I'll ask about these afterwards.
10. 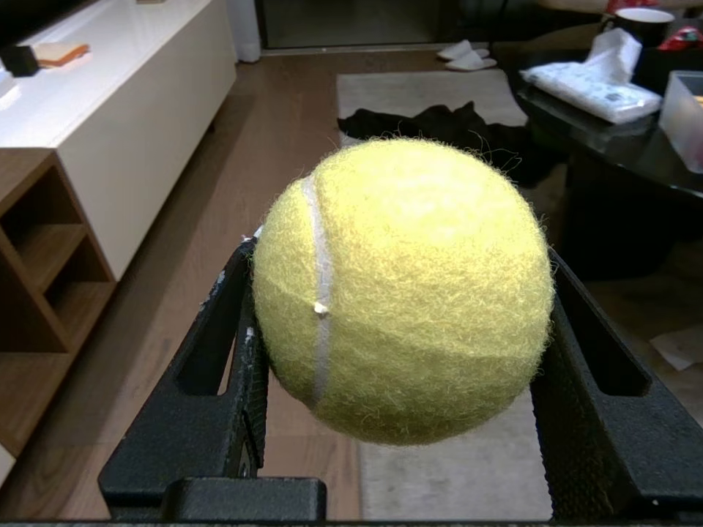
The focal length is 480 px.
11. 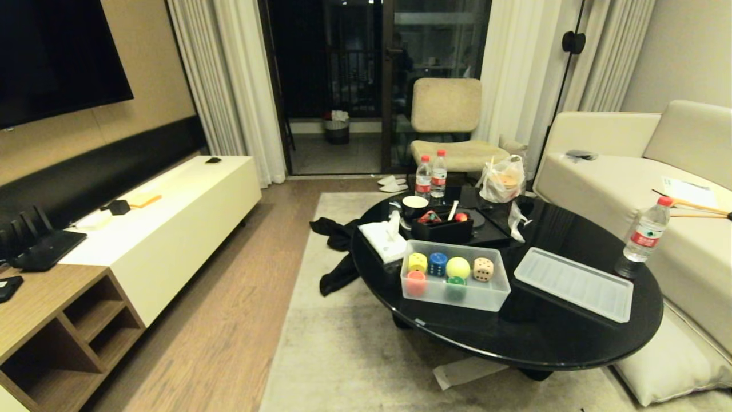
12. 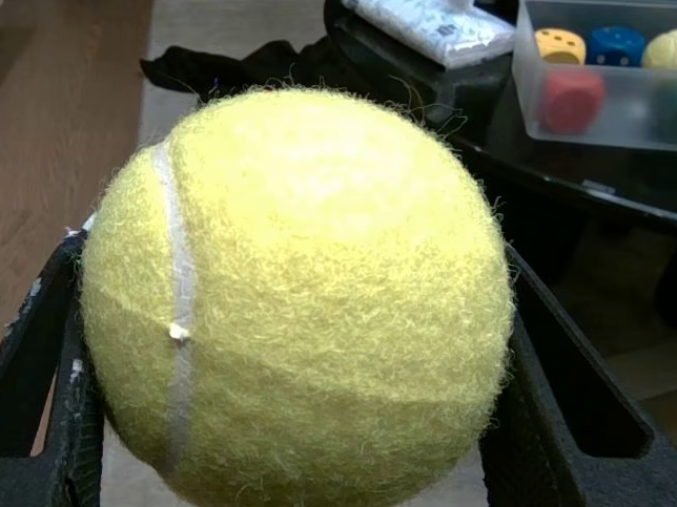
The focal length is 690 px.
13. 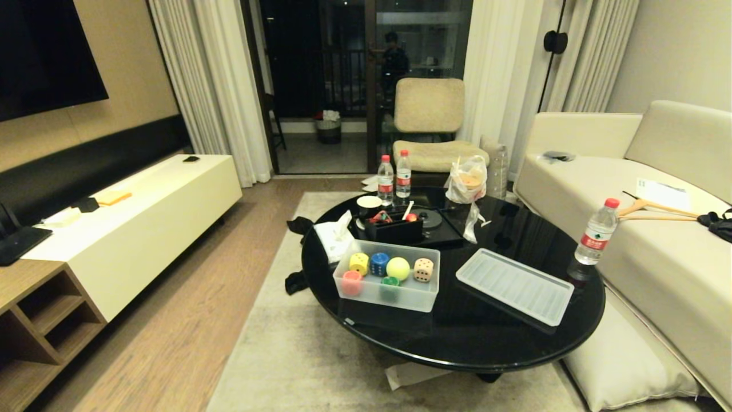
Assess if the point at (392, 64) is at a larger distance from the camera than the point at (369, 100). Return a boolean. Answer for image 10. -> true
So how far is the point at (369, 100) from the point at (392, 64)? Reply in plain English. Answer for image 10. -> Roughly 415 millimetres.
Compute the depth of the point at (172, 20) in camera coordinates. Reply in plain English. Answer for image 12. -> Roughly 1892 millimetres.
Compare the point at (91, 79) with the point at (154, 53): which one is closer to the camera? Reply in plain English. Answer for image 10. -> the point at (91, 79)
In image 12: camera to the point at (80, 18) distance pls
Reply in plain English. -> It's 1877 millimetres away.
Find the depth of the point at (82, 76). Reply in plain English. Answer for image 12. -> Around 1607 millimetres.
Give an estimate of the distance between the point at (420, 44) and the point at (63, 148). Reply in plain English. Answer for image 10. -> I'd say 1978 millimetres.
